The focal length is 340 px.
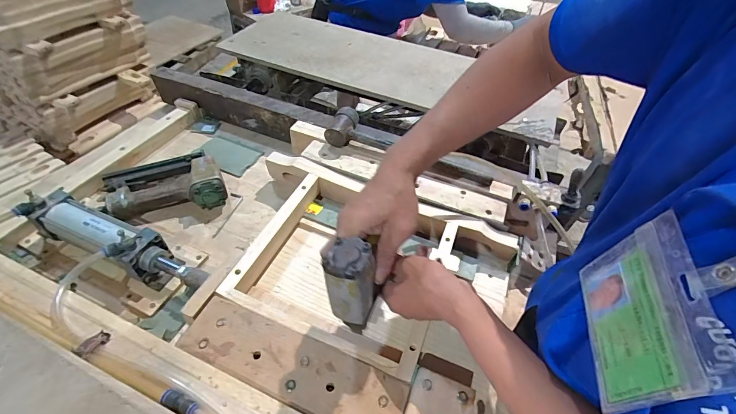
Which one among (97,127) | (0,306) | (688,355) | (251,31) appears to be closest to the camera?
(688,355)

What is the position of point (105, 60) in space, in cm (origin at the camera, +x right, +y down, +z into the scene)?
(-101.6, -56.9, 132.9)

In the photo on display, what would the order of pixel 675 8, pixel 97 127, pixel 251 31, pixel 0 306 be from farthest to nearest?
pixel 97 127 → pixel 251 31 → pixel 0 306 → pixel 675 8

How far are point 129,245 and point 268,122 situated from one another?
15.76 inches

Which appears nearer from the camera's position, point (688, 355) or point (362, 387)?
point (688, 355)

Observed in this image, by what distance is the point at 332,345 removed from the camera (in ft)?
1.44

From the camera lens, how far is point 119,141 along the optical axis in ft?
2.64

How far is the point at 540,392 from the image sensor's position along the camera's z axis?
297mm

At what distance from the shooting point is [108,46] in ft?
4.30

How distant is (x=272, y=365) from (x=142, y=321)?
0.24 m

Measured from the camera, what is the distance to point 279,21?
95.4 cm

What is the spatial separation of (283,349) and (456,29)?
1.12m

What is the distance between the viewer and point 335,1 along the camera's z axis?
47.30 inches

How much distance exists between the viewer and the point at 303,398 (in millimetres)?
396

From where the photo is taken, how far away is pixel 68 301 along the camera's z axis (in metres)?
0.44

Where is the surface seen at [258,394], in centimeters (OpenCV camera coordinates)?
(-12.2, 21.0, 38.3)

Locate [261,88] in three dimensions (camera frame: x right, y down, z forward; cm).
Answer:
(-28.4, -31.8, 91.6)

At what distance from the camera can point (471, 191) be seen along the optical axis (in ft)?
2.09

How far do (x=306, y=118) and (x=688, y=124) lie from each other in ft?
2.08

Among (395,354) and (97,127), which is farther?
(97,127)

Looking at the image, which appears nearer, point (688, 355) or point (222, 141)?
point (688, 355)

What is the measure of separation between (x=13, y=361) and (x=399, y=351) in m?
0.42

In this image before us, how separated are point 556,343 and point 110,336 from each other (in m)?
0.49
